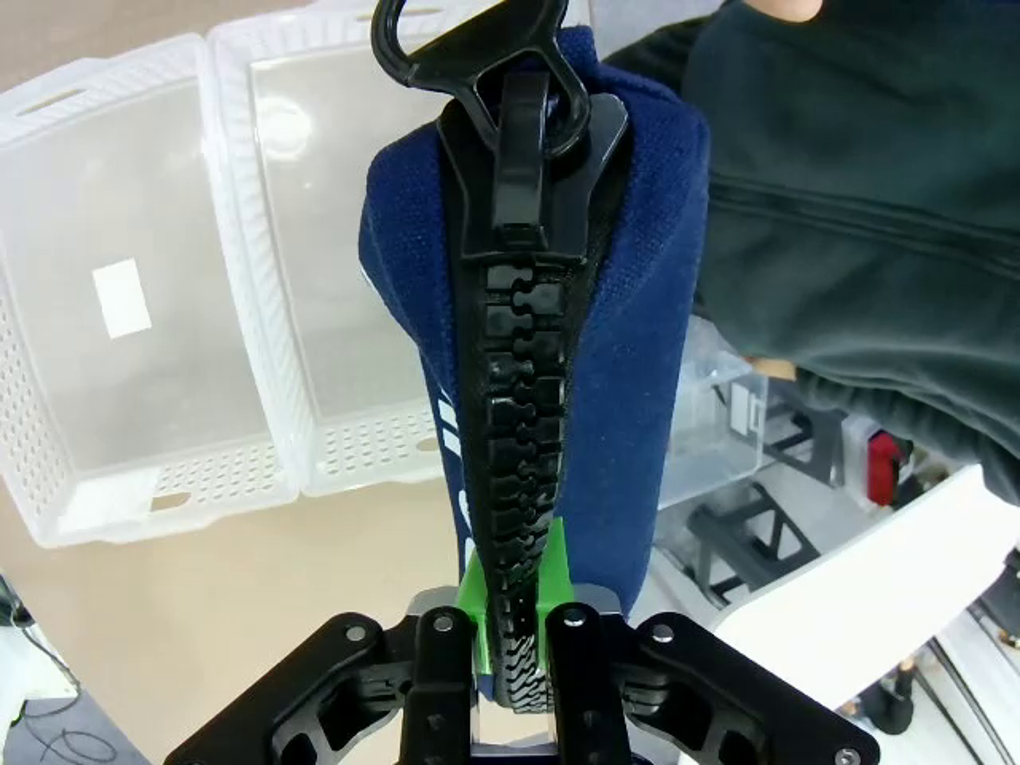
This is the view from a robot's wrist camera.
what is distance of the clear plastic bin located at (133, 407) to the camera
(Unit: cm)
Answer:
Looks like 36.1 centimetres.
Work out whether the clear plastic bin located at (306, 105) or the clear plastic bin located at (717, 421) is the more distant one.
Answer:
The clear plastic bin located at (717, 421), I'd say.
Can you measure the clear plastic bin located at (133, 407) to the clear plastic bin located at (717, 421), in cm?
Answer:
I'd say 157.8 centimetres.
